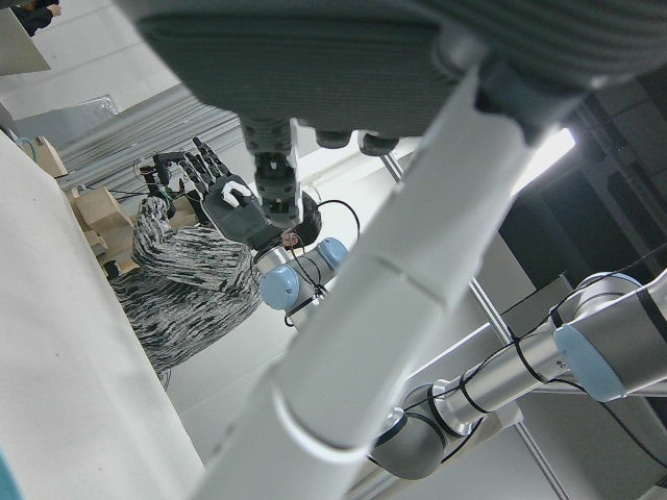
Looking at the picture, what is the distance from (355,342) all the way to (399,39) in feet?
0.206

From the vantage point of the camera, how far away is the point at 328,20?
0.275 feet

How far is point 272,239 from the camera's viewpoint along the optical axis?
856 mm

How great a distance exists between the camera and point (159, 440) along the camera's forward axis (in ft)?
3.309

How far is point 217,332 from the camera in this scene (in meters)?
1.760

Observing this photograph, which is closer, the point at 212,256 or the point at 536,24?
the point at 536,24

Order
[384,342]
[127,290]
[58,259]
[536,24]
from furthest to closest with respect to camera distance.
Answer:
[127,290], [58,259], [384,342], [536,24]

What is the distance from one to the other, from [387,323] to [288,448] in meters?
0.038

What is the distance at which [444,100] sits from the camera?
0.098m

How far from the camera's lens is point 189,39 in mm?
88

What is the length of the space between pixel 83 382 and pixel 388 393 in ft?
2.606

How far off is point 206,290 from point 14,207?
0.842 metres

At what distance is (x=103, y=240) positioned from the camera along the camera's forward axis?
1.530m

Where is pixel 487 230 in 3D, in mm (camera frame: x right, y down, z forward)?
(29, -3, 93)

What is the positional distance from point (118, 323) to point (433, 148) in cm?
125.7

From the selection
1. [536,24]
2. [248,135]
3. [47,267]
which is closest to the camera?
[536,24]

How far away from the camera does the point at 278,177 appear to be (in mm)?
201

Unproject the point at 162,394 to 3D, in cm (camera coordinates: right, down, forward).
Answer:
(-45.1, 38.1, 125.5)

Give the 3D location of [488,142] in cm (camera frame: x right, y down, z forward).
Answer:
(2.7, -1.9, 8.4)

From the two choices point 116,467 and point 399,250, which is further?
point 116,467

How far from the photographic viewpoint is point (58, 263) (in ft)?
3.248

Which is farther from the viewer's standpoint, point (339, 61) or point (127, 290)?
point (127, 290)

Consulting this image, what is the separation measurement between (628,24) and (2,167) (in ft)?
3.759
